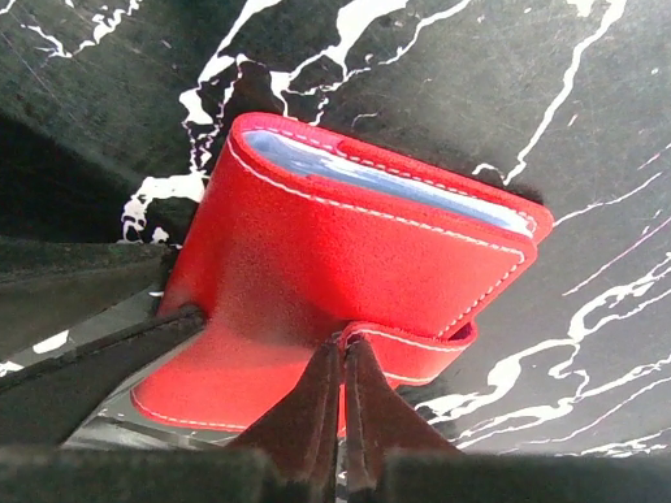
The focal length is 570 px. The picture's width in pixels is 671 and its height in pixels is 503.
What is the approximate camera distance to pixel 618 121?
11.9 cm

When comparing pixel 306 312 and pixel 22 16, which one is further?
pixel 306 312

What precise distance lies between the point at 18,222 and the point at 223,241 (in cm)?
4.7

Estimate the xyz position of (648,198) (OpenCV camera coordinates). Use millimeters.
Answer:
(78, -13, 138)

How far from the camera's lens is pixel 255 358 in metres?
0.15

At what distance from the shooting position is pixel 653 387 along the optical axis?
227 mm

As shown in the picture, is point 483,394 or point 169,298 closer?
point 169,298

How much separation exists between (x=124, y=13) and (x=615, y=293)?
151 mm

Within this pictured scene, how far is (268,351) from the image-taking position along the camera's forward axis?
151 mm

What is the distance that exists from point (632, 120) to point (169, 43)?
95mm

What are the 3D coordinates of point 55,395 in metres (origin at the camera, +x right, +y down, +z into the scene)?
(-0.049, 0.026, 0.099)

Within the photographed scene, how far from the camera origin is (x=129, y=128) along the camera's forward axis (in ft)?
0.36

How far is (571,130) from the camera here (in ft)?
0.40

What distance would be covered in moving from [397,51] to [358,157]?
0.02 metres

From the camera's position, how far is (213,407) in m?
0.17

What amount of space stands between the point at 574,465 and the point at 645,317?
0.573 ft

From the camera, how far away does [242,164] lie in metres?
0.11

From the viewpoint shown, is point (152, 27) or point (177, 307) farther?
point (177, 307)

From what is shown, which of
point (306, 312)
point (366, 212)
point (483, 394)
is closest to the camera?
point (366, 212)

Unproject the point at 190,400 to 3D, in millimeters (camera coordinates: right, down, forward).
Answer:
(-43, 44, 166)

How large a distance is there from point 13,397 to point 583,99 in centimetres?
12.0

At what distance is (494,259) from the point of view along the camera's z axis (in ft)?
0.42

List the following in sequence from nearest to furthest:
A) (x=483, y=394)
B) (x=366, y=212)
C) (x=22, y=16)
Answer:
(x=22, y=16) < (x=366, y=212) < (x=483, y=394)
